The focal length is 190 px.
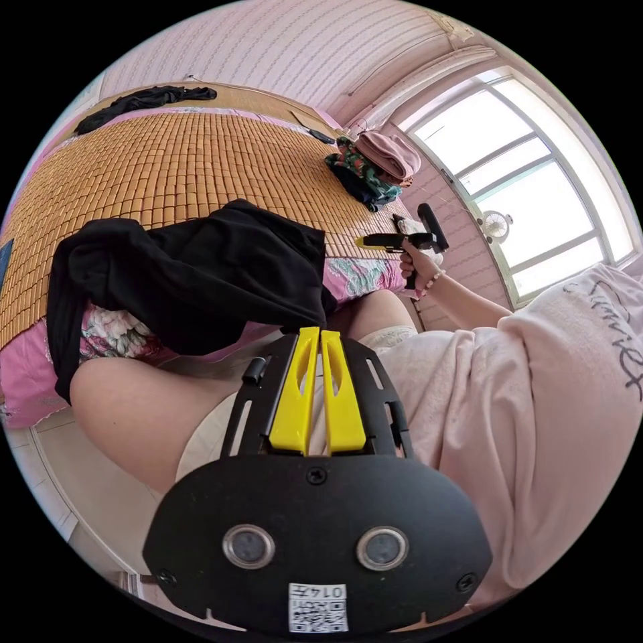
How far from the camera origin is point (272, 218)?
1.193 ft

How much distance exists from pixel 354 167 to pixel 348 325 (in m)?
0.779

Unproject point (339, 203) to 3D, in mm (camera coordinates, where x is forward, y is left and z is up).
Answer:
(680, -64, 511)

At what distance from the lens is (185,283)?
0.779ft

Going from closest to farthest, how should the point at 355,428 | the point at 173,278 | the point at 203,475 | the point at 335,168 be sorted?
the point at 203,475, the point at 355,428, the point at 173,278, the point at 335,168

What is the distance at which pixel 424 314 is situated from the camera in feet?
7.154

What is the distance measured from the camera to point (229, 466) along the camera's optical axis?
4.6 centimetres

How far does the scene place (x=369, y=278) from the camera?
656mm

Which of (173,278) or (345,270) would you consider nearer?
(173,278)

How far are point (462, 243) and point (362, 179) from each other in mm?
1442

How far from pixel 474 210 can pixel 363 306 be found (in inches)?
78.77

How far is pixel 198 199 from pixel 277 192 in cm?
25.7

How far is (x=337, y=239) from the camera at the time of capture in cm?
59.1

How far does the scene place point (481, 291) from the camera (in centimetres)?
151.4

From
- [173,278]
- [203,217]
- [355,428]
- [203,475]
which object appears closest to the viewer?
[203,475]

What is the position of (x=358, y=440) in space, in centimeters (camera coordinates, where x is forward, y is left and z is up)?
(6.1, -1.3, -4.1)

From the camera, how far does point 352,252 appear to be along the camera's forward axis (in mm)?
620

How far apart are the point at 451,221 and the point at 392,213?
3.465ft

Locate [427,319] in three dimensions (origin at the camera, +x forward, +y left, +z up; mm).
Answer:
(2158, -1305, 108)

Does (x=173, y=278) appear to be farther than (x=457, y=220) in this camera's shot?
No

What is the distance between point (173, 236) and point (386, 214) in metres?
1.071

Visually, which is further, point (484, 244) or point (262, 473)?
point (484, 244)

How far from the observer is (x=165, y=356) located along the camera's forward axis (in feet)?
1.025
